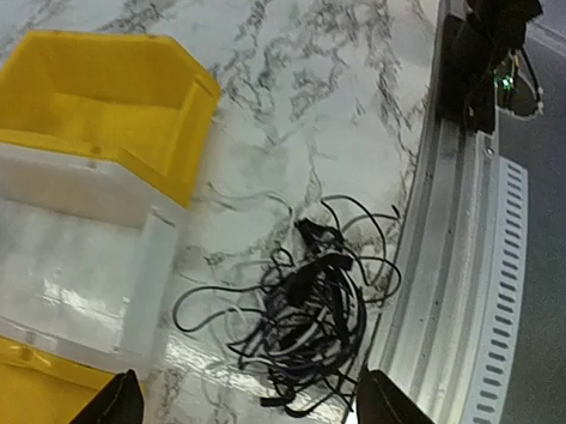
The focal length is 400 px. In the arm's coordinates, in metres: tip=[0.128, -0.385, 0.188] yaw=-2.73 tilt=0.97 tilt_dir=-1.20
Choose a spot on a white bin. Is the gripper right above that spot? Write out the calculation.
White bin: pixel (44, 248)
Going straight down, the gripper lands at: (234, 401)
Offset right in the image ≈ -0.150 m
Offset up in the image ≈ 0.104 m
Image right, in the arm's axes = (cos(yaw), sin(yaw)) = (cos(-2.73), sin(-2.73)) = (-0.916, -0.400)
Image up, in the arm's axes = (-sin(yaw), cos(yaw)) = (0.400, -0.916)
Move = offset right × image right + offset up × image up = -0.150 × (-0.916, -0.400) + 0.104 × (0.400, -0.916) = (0.179, -0.035) m
Goal = tip + move = (0.128, -0.385) + (0.179, -0.035) = (0.307, -0.420) m
Distance to move = √(0.179² + (-0.035)²) = 0.182 m
Lined up (within 0.02 m)? 0.182 ≥ 0.02, so no
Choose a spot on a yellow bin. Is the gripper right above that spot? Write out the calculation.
Yellow bin: pixel (131, 101)
Going straight down, the gripper lands at: (234, 401)
Offset right in the image ≈ -0.098 m
Offset up in the image ≈ 0.250 m
Image right, in the arm's axes = (cos(yaw), sin(yaw)) = (cos(-2.73), sin(-2.73)) = (-0.916, -0.400)
Image up, in the arm's axes = (-sin(yaw), cos(yaw)) = (0.400, -0.916)
Move = offset right × image right + offset up × image up = -0.098 × (-0.916, -0.400) + 0.250 × (0.400, -0.916) = (0.190, -0.190) m
Goal = tip + move = (0.128, -0.385) + (0.190, -0.190) = (0.318, -0.575) m
Distance to move = √(0.190² + (-0.190)²) = 0.269 m
Lined up (within 0.02 m)? 0.269 ≥ 0.02, so no
